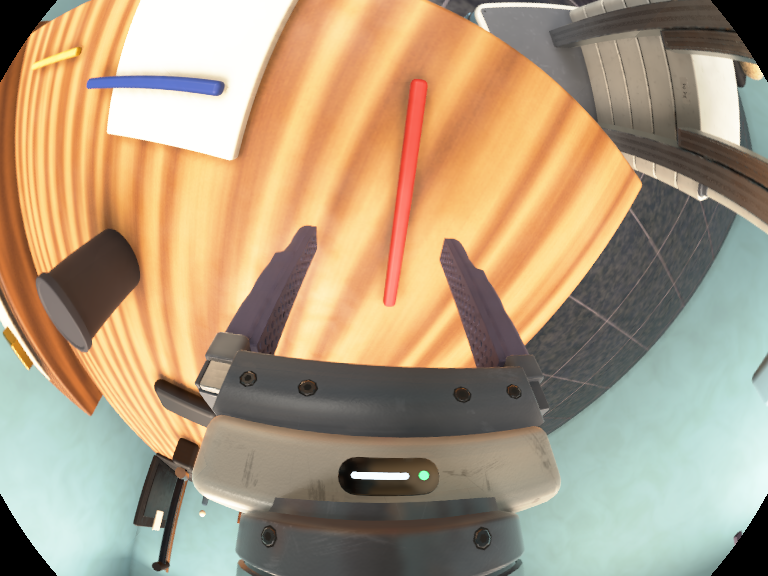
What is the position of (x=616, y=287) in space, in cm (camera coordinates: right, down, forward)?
(143.5, -0.3, 117.2)

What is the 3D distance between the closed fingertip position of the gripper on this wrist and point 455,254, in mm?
49

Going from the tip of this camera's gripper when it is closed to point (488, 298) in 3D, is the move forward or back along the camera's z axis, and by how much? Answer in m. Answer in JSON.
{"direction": "back", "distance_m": 0.055}

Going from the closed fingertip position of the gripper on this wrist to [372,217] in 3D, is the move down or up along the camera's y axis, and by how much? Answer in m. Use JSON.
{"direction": "up", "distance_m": 0.024}

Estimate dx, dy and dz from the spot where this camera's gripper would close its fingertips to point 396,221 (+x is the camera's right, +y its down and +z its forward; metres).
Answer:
(0.011, -0.018, 0.016)

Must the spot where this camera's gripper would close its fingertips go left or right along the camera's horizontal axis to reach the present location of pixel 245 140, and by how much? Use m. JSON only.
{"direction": "left", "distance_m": 0.098}

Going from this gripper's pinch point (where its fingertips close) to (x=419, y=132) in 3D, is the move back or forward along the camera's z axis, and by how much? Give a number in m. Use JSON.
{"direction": "back", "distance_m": 0.020}

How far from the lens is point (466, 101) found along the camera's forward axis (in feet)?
0.459

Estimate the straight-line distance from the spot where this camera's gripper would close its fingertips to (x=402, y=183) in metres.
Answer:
0.043

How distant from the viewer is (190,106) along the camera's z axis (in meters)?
0.119

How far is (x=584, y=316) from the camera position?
129.5 cm

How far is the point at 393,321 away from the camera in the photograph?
250mm

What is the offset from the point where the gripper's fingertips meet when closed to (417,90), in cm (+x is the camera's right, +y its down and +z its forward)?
(2.3, -9.3, -3.7)

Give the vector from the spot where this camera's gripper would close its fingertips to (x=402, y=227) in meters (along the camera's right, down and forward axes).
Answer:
(0.016, -0.014, 0.018)

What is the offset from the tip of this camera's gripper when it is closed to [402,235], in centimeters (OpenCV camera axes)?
(1.6, -0.9, 2.2)

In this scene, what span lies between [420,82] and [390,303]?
0.171 meters

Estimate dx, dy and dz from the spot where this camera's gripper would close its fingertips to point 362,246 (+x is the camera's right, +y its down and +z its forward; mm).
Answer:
(-14, -4, 38)

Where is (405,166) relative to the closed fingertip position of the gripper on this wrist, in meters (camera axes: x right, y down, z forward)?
(0.017, -0.050, -0.007)
